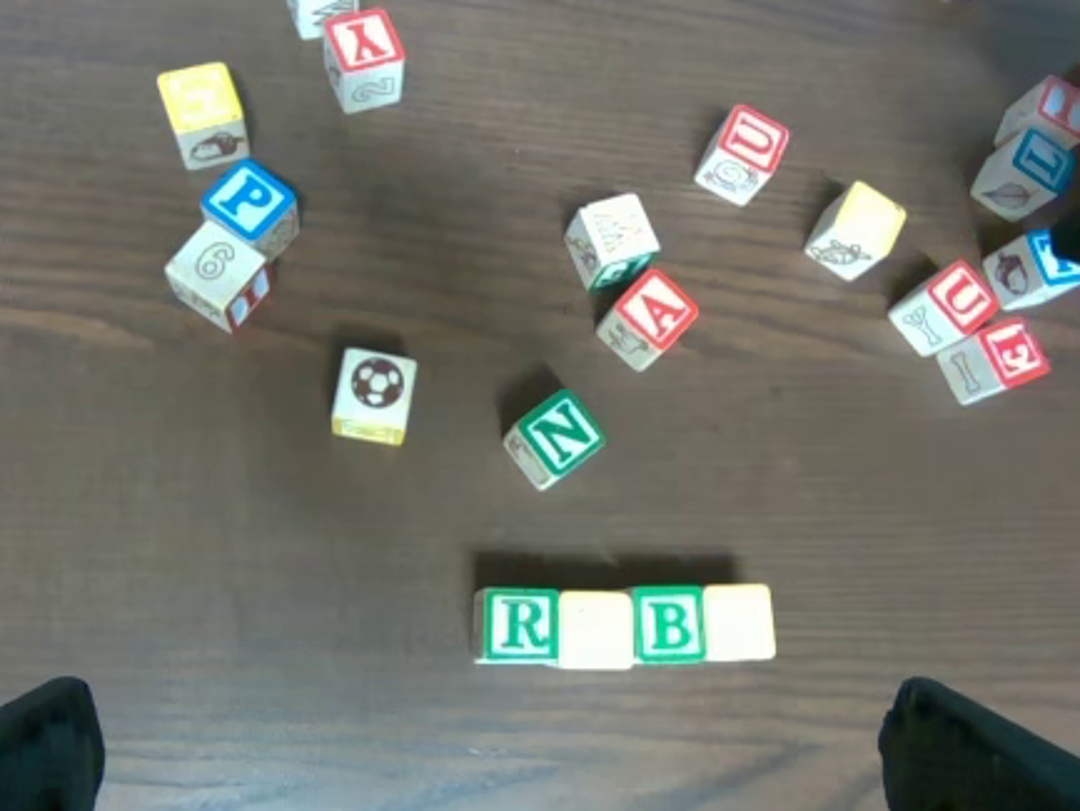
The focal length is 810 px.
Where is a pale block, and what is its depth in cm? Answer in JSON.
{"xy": [597, 612], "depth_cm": 32.2}
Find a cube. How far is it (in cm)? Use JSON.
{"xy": [747, 148], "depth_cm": 38.7}
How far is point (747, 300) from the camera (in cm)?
40.2
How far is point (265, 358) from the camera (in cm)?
35.6
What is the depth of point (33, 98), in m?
0.368
